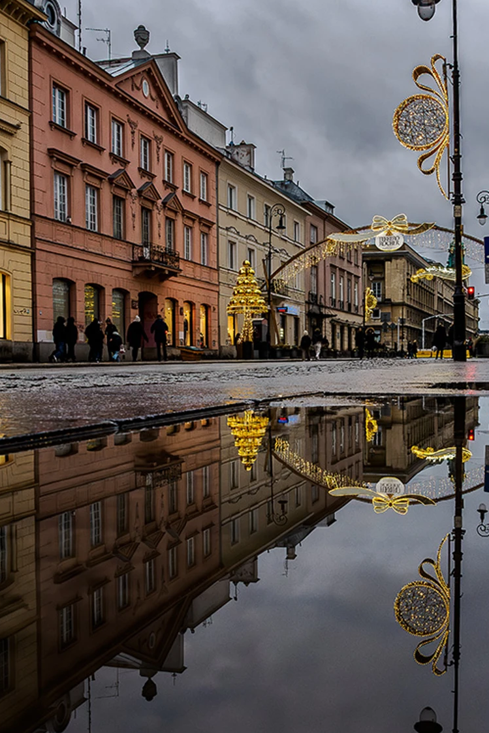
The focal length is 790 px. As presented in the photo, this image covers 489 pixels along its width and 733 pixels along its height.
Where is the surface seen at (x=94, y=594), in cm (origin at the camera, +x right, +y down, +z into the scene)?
(-28, 43, 149)

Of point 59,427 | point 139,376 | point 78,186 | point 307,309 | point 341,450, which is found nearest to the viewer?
point 341,450

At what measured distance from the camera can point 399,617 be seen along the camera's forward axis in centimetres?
133

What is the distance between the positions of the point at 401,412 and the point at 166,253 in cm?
3171

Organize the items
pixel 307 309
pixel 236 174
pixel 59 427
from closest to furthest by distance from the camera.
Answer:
pixel 59 427
pixel 236 174
pixel 307 309

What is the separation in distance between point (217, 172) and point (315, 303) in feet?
67.5

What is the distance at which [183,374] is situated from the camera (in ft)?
49.8

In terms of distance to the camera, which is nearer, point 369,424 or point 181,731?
point 181,731

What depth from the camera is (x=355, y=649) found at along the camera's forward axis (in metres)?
1.17

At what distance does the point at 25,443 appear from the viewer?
13.3 ft

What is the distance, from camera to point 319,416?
5617 millimetres

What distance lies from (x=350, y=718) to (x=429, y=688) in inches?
5.4

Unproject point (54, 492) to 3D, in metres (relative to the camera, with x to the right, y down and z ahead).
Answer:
(-0.63, 0.42, 2.65)

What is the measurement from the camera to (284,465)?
10.6 feet

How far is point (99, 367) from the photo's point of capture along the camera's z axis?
797 inches

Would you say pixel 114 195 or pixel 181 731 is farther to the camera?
pixel 114 195

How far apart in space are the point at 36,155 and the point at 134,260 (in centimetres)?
733

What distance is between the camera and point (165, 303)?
38.0m

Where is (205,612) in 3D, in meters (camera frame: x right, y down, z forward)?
(-0.07, 0.43, 1.39)

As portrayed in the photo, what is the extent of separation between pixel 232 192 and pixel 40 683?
46928 millimetres

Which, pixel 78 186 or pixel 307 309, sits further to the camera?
pixel 307 309

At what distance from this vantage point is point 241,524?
2.12 m

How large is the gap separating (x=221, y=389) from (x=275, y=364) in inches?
643
